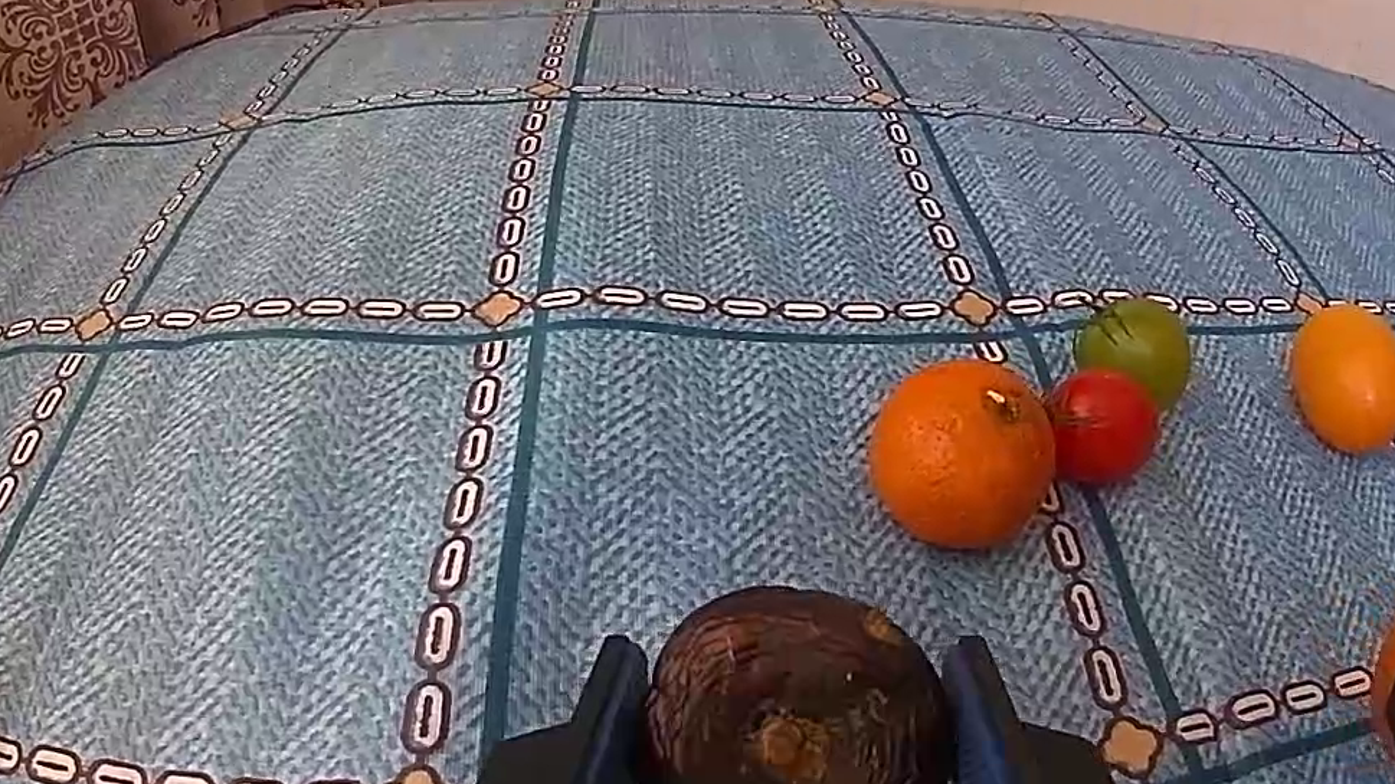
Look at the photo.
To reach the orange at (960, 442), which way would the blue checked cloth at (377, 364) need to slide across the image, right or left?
right
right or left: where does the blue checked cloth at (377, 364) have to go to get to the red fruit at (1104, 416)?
right
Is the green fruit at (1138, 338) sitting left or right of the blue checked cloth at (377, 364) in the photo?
right
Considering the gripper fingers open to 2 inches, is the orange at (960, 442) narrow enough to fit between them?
Yes
